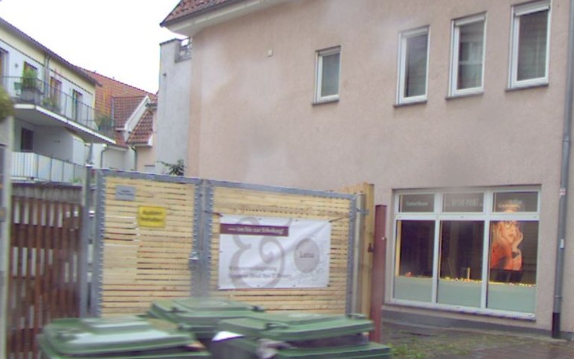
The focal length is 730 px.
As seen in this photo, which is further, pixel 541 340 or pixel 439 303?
pixel 439 303

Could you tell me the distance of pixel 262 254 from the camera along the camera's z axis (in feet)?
26.0

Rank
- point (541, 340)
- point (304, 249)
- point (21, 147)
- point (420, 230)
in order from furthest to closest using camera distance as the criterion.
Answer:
1. point (21, 147)
2. point (420, 230)
3. point (541, 340)
4. point (304, 249)

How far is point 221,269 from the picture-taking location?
24.9 feet

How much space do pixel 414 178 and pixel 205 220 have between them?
638 centimetres

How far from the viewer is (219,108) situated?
17459mm

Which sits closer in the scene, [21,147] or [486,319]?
[486,319]

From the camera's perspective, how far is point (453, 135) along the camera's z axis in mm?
12581

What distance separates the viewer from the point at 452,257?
670 inches

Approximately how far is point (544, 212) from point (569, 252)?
0.70 m

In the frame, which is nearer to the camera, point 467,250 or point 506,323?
point 506,323

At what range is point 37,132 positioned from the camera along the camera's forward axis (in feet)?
110

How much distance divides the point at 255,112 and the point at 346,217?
8097mm

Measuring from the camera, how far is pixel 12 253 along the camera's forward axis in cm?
616

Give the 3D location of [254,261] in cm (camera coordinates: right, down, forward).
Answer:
(-35, 85, 784)

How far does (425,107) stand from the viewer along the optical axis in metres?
13.0

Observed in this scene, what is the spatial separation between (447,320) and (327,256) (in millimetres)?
4605

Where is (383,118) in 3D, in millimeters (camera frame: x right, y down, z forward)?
(1779, -1078, 13723)

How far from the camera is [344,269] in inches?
341

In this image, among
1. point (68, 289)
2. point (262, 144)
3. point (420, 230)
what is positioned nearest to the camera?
point (68, 289)

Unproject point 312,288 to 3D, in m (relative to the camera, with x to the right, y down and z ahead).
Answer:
(0.29, 1.21, 8.33)

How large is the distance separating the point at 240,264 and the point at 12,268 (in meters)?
2.46

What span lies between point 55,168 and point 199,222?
2571 cm
